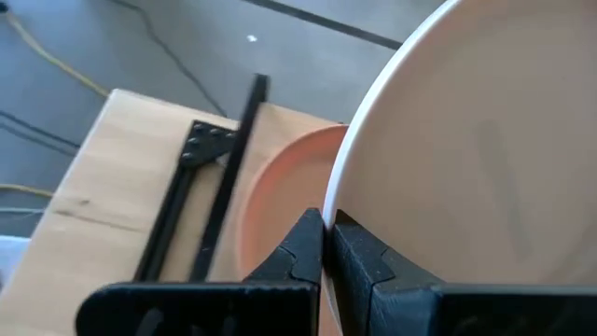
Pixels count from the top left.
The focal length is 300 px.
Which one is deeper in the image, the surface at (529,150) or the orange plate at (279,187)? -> orange plate at (279,187)
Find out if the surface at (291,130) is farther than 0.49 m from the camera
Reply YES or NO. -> NO
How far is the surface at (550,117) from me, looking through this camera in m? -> 0.128
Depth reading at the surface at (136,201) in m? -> 0.343
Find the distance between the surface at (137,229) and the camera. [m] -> 0.333
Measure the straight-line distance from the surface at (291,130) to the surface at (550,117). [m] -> 0.170
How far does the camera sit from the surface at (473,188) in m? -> 0.129
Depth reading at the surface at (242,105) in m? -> 1.432
